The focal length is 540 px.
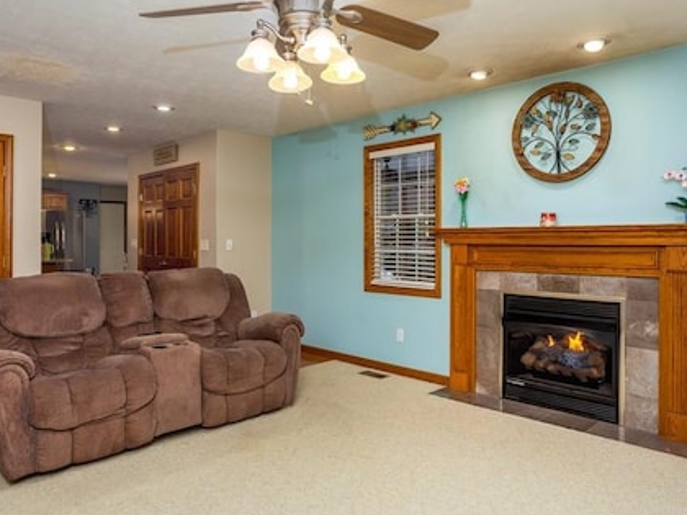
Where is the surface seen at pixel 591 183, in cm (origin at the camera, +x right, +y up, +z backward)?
(177, 53, -379)

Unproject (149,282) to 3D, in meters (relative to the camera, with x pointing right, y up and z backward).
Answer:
(-1.44, -0.18, -4.02)

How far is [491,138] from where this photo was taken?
4.34 metres

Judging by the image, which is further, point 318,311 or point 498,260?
point 318,311

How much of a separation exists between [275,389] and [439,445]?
3.99 feet

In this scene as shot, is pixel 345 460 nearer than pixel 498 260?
Yes

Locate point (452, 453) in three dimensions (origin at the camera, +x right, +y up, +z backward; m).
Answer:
(0.64, -1.14, -3.19)

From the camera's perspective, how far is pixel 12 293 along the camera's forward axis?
11.1 feet

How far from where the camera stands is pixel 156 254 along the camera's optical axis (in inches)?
271

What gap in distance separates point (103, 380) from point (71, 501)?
0.64 metres

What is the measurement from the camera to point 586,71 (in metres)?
3.75

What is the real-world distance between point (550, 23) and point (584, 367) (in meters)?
2.39

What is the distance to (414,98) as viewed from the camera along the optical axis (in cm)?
468

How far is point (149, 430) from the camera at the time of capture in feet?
10.7

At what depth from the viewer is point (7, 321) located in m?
3.30

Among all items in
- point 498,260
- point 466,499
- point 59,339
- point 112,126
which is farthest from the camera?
point 112,126

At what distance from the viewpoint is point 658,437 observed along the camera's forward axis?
3.43 meters

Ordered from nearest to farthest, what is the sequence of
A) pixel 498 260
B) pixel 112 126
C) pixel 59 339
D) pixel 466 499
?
pixel 466 499, pixel 59 339, pixel 498 260, pixel 112 126

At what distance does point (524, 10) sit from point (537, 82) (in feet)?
4.23

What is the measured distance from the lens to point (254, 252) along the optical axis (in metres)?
6.25

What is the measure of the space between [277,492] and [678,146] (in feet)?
10.3

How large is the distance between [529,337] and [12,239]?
4.35 m

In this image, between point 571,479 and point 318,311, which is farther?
point 318,311
